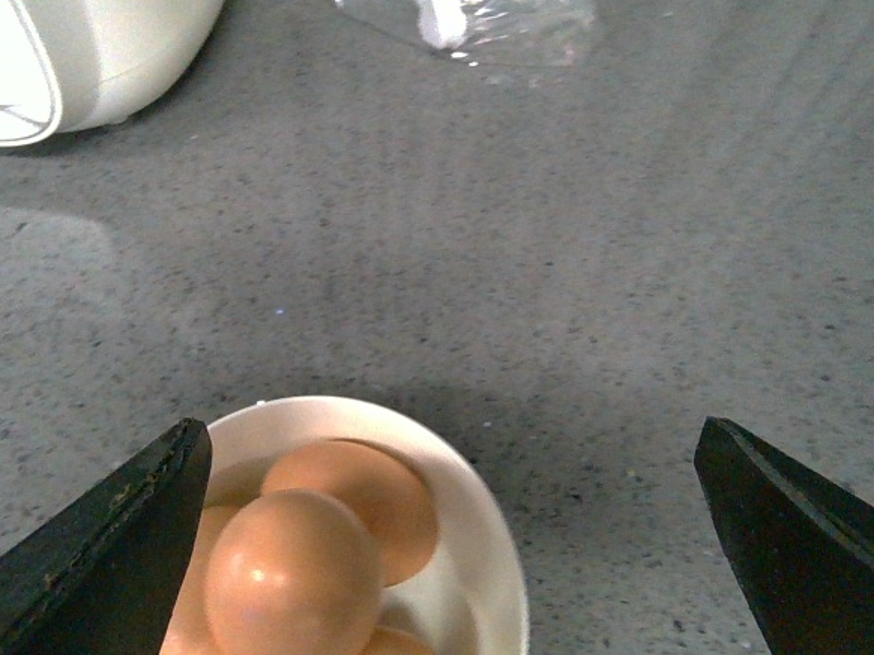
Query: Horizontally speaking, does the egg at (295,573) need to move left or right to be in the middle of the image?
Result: right
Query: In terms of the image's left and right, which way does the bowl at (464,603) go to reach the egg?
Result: left
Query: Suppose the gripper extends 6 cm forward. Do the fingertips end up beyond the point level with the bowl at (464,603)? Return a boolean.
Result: true
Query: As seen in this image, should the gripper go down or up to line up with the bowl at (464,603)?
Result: down
